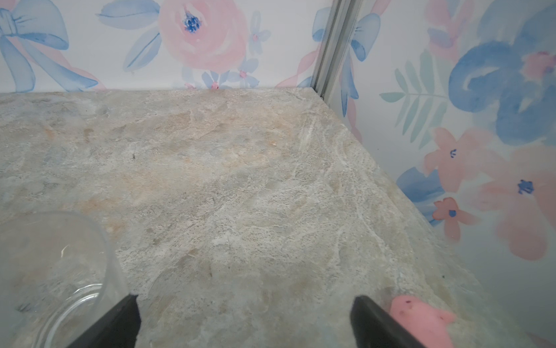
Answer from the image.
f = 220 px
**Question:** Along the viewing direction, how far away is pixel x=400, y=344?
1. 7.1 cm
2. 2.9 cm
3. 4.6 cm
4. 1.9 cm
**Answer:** 1. 7.1 cm

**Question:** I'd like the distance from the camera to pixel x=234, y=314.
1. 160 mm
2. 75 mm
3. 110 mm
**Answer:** 1. 160 mm

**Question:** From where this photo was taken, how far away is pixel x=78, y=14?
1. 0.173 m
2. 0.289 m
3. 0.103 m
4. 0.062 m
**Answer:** 2. 0.289 m

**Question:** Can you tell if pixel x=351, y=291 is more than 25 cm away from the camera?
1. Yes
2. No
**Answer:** 2. No

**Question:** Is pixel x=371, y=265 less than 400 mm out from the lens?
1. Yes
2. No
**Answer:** 1. Yes

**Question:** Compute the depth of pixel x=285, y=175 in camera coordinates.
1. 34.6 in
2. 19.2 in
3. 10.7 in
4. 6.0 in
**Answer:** 3. 10.7 in

